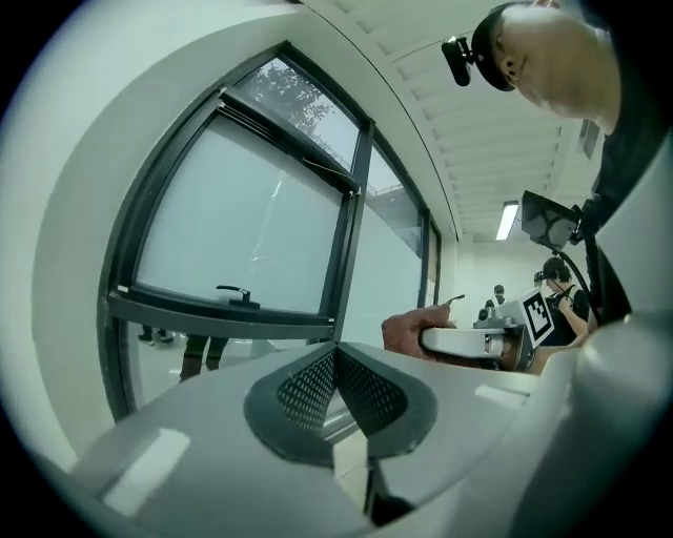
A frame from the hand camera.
farther object (the surface at x=313, y=249 | the surface at x=351, y=396): the surface at x=313, y=249
deeper object, the surface at x=274, y=127 vs the surface at x=202, y=319: the surface at x=274, y=127
d(the surface at x=217, y=323, the surface at x=202, y=319): 0.05 m
the surface at x=217, y=323 camera range: 0.43 m
estimated depth of the surface at x=298, y=359: 0.08 m
est. distance the surface at x=213, y=174 to the surface at x=274, y=127: 0.33 m
the surface at x=213, y=174 depth estimate: 0.46 m
